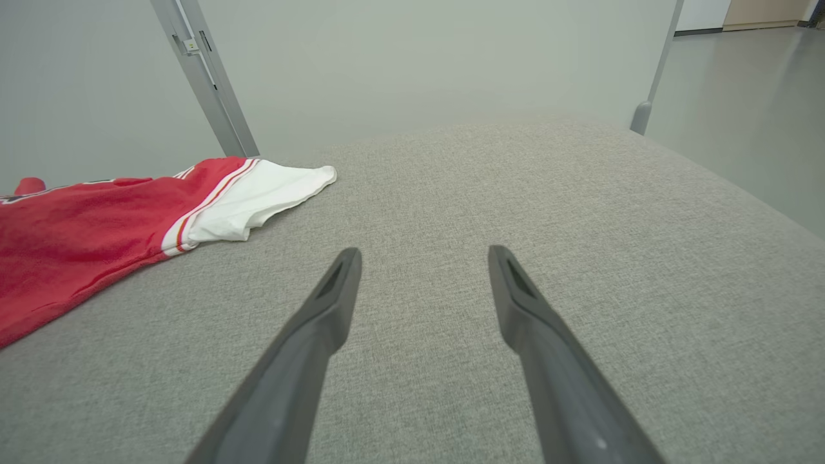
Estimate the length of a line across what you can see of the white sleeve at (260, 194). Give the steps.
Actual size ≈ 13.0 cm
Opposite edges: (190, 240), (301, 168)
Size in the image = √((301 − 190)² + (240 − 168)²) = 132 px
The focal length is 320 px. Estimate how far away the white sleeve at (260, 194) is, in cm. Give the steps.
Depth = focal length × actual size ÷ size in the image = 320 × 13.0 ÷ 132 = 31.5 cm
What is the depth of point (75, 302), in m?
0.221
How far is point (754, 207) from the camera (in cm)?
25.8
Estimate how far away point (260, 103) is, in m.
0.664
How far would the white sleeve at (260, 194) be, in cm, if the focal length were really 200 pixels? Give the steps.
Depth = focal length × actual size ÷ size in the image = 200 × 13.0 ÷ 132 = 19.7 cm
